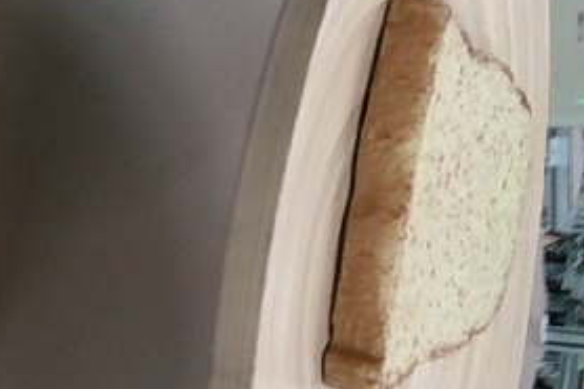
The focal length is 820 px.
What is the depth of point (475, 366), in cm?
31.1
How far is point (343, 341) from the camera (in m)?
0.206
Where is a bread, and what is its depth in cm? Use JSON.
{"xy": [446, 137], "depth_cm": 22.1}
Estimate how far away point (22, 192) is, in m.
0.266
